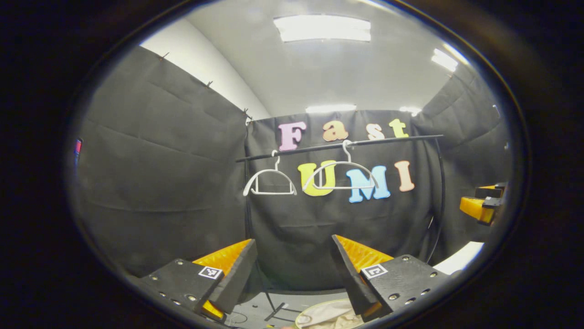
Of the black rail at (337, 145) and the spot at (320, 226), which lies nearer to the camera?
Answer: black rail at (337, 145)
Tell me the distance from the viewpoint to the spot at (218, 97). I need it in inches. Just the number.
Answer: 44.5
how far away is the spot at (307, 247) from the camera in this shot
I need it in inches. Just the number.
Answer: 40.0
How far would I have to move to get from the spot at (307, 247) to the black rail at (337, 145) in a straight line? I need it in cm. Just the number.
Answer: 96.3
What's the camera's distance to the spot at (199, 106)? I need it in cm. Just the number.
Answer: 89.1
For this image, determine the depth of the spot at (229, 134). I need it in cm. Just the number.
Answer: 123.7
